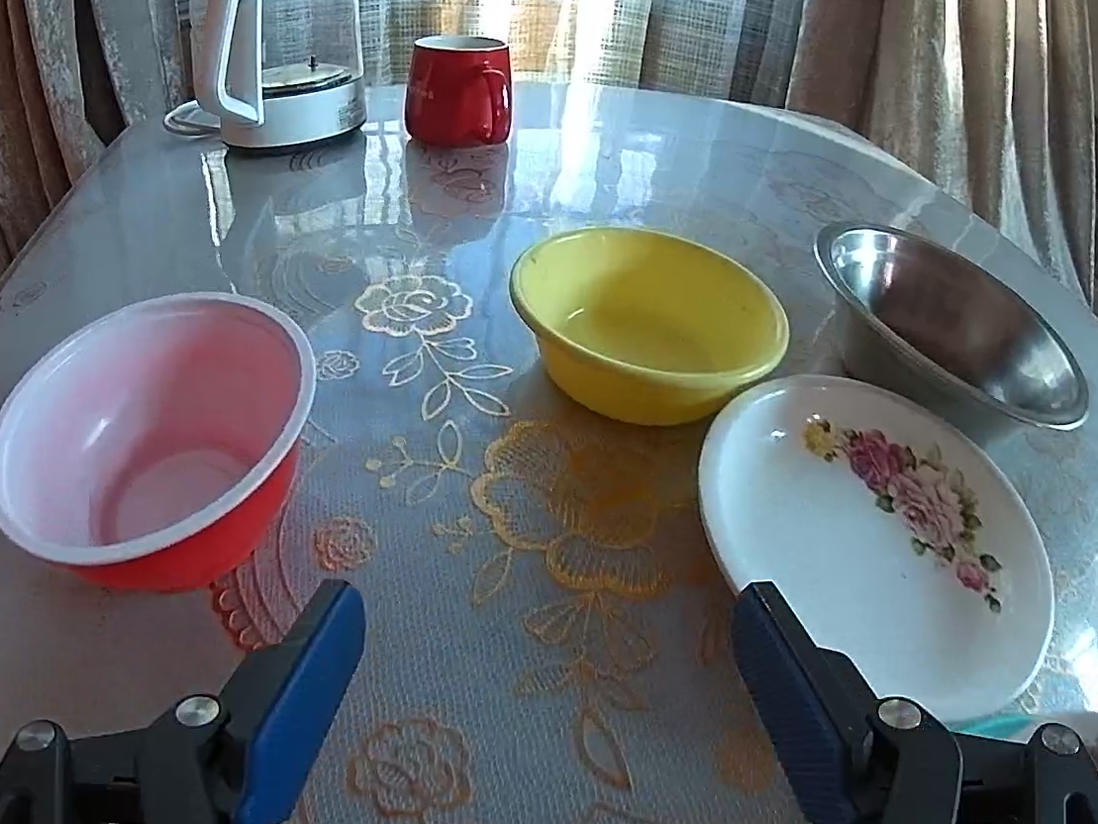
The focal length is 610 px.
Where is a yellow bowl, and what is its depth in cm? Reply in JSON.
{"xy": [650, 327], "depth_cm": 29.0}
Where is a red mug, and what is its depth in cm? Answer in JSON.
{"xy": [457, 89], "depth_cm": 41.8}
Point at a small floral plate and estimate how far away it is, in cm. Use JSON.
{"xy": [868, 525], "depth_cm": 21.5}
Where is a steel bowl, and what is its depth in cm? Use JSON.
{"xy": [948, 327], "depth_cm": 29.9}
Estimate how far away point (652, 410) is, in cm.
22.7
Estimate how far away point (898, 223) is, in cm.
48.5
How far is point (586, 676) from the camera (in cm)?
16.7
